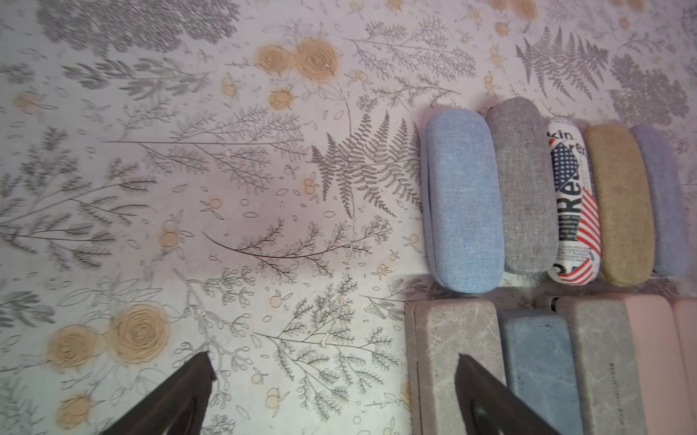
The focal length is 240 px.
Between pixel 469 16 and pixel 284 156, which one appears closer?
pixel 284 156

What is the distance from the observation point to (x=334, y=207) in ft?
0.719

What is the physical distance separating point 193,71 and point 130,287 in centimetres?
17.4

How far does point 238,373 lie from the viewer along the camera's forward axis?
0.185 m

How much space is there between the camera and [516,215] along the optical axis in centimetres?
21.7

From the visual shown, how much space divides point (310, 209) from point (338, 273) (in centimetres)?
5.7

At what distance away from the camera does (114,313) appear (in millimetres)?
175

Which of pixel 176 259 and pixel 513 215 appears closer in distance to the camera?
pixel 176 259

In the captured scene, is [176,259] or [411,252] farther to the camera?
[411,252]

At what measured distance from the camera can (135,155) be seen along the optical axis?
194 millimetres

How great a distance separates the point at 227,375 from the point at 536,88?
42.4 centimetres

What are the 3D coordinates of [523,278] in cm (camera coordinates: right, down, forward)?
(18.7, 5.1, 24.7)

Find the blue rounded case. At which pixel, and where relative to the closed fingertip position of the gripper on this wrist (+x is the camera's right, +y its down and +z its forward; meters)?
(466, 200), offset (0.106, -0.070, 0.110)

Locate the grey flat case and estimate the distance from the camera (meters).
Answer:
(433, 330), 0.184 meters

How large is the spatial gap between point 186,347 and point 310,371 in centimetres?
9.4

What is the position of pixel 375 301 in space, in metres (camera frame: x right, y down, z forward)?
(0.031, 0.063, 0.213)

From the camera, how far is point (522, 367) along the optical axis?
0.194 meters

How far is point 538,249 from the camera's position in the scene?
0.699ft

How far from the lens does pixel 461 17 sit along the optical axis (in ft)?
0.930
